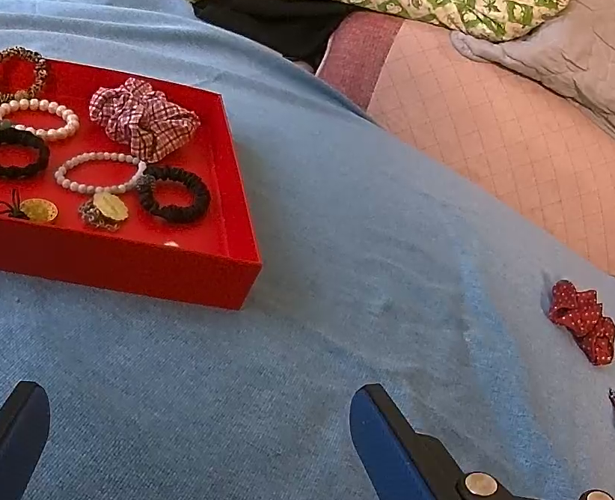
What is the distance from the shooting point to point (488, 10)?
605 mm

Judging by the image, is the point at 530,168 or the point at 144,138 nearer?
the point at 144,138

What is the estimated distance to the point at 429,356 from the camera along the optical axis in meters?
0.294

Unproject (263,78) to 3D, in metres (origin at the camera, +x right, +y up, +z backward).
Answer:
(-0.053, 0.239, -0.610)

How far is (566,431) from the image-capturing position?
0.965ft

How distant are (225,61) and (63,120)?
31.9 cm

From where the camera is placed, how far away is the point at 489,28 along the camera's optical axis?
24.36 inches

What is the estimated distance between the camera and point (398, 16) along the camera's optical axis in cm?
65.9

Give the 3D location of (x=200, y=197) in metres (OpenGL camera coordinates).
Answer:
(-0.074, 0.036, -0.311)

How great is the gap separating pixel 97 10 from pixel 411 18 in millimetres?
476

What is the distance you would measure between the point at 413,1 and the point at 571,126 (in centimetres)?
31.1

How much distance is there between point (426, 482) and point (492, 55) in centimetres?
69.7

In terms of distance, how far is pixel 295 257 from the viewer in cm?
31.8

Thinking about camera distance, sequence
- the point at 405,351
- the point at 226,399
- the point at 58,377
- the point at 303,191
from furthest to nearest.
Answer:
the point at 303,191, the point at 405,351, the point at 226,399, the point at 58,377

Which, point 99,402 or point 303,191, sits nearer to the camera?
point 99,402

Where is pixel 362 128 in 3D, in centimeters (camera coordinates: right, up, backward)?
(8.0, 16.4, -61.3)

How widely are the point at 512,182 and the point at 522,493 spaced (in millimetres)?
527

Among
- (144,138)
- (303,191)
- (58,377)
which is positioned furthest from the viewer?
(303,191)

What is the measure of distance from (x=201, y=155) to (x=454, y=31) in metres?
0.505

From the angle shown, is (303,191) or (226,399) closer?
(226,399)

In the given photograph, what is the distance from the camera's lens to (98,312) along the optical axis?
20.9 cm

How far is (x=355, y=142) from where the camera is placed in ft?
1.803

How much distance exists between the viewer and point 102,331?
0.202 metres
